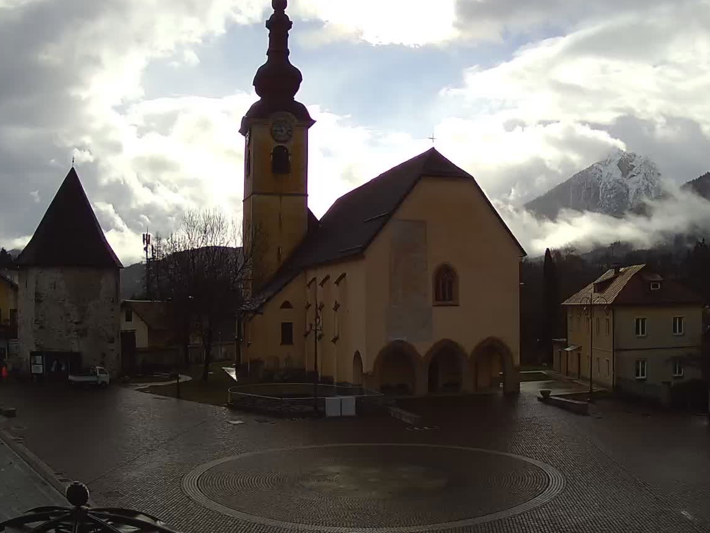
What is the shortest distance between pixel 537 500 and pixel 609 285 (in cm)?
3368

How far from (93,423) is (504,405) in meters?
16.4

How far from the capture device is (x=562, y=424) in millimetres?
28626

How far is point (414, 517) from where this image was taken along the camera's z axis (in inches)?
654

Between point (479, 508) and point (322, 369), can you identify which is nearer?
point (479, 508)

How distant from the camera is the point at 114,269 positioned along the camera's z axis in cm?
4676

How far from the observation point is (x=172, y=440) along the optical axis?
25.9 metres

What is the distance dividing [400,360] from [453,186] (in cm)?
876

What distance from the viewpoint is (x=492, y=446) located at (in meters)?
24.4

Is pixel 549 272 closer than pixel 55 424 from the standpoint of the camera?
No

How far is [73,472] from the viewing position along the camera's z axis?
21.1 meters

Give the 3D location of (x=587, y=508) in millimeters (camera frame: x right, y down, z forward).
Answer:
(4981, 5171, 16960)

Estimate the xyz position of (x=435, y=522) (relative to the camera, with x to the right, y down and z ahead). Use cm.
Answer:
(163, 516, 1620)

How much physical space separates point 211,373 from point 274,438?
87.6ft

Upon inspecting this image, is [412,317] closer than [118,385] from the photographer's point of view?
Yes

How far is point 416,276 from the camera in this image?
3783cm

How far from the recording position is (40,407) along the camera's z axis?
112 feet

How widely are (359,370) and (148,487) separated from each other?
19499 mm

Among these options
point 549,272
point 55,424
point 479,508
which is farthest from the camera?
point 549,272

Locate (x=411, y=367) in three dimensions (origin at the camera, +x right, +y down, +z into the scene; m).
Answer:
(2.74, 4.81, 38.50)

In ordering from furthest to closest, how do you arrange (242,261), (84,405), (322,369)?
(242,261) → (322,369) → (84,405)

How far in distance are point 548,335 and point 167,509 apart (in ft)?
176

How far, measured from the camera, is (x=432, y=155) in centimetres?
3966
